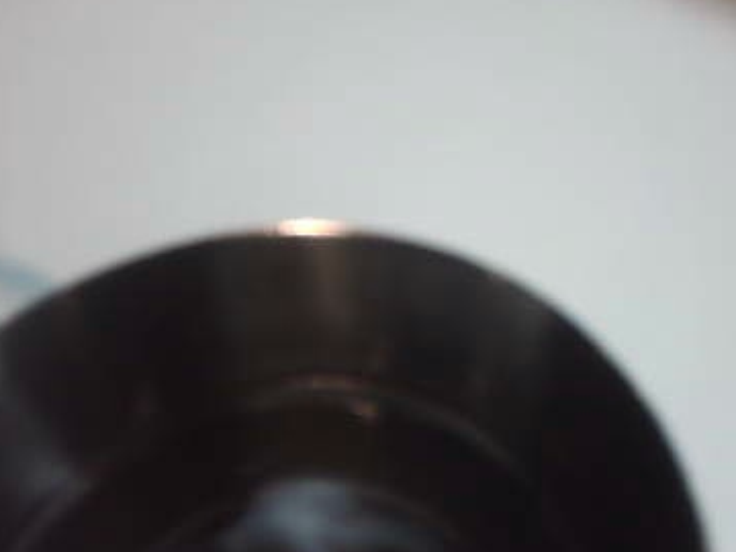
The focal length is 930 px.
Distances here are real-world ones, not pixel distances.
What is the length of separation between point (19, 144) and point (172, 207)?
0.067 meters

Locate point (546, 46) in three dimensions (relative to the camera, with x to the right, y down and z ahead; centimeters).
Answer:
(7.6, -9.8, 38.5)

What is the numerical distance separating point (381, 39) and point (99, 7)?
0.399 feet

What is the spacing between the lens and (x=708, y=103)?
1.183 feet

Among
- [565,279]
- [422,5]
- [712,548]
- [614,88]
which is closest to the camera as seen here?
[712,548]

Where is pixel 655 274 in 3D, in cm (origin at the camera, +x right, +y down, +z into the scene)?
(9.6, 0.0, 30.6)

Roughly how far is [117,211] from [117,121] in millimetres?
47

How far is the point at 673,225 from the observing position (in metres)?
0.319

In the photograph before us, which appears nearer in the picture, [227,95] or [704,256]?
[704,256]

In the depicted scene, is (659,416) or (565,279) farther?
(565,279)

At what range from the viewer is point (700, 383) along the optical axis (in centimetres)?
27.9

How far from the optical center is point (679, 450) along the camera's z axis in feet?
0.865

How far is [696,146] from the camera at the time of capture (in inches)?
13.58

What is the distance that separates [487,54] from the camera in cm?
38.2

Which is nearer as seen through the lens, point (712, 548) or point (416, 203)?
point (712, 548)

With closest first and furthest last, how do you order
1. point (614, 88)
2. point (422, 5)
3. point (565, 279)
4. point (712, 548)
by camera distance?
point (712, 548) → point (565, 279) → point (614, 88) → point (422, 5)

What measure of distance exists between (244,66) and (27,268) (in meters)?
0.121

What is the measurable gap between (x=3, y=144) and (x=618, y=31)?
0.251m

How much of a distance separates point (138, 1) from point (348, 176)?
0.143 m

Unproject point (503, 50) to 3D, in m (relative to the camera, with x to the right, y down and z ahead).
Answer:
(0.057, -0.095, 0.384)

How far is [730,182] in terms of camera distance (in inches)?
13.06

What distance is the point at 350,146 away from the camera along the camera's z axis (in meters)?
0.347

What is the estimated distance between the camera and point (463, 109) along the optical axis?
1.183ft
